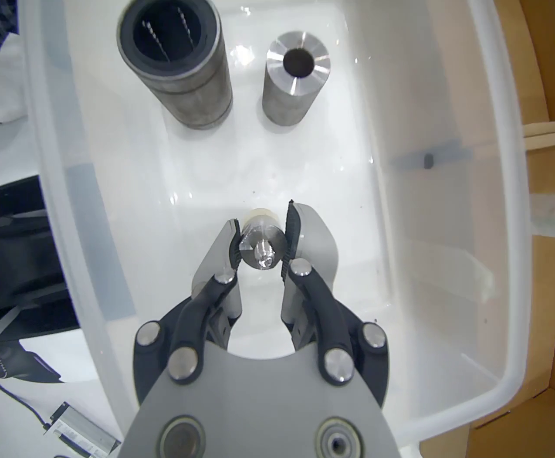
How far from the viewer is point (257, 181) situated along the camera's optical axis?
17.2 cm

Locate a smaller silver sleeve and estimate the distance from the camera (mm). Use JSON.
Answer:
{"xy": [296, 77], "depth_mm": 120}

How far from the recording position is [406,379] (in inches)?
8.01

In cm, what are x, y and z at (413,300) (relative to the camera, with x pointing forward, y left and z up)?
(17.8, -11.5, -6.1)

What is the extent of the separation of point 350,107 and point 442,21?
0.270 ft

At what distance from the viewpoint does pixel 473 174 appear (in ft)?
0.334

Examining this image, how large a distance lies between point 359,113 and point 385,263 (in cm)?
13.4

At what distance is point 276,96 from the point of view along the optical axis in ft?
0.410

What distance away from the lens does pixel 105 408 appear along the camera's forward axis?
743 millimetres

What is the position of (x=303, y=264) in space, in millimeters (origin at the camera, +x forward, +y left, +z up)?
(91, -10, -15)

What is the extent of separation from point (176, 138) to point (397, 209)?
18.8 centimetres

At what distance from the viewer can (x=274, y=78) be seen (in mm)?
115

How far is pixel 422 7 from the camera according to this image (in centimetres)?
9.9

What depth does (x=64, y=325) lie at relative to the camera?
403 millimetres

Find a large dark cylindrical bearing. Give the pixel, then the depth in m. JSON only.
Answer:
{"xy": [177, 64], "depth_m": 0.092}

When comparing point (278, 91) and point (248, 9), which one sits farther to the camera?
point (248, 9)

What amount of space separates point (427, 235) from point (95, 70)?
28.0cm

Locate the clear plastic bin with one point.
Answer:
[438, 225]

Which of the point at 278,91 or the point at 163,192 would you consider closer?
the point at 278,91

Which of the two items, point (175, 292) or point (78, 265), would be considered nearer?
point (78, 265)
